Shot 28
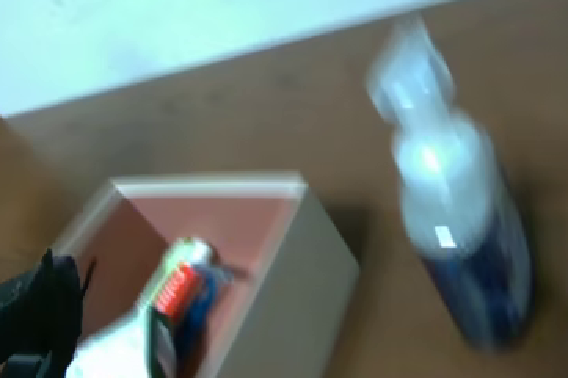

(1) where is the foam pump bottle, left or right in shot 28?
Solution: right
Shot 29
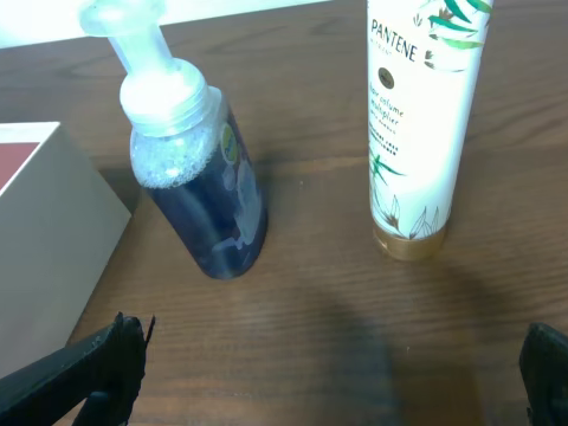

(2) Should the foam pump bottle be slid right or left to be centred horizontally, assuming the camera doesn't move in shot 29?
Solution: right
